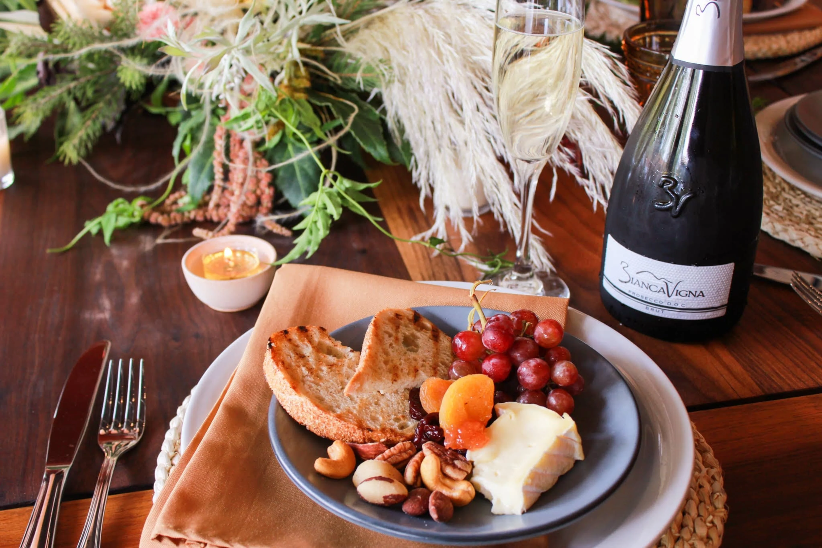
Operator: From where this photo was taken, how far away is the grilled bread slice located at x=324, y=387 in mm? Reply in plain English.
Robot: Looks like 642 millimeters.
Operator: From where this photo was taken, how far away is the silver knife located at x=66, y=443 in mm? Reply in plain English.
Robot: Looks like 665 millimeters.
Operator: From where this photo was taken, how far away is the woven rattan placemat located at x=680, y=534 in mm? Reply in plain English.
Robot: Looks like 585 millimeters.
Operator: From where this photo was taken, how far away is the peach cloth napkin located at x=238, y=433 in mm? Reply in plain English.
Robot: Looks like 633 millimeters.
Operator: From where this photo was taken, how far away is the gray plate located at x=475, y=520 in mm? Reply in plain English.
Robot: Looks like 556 millimeters.
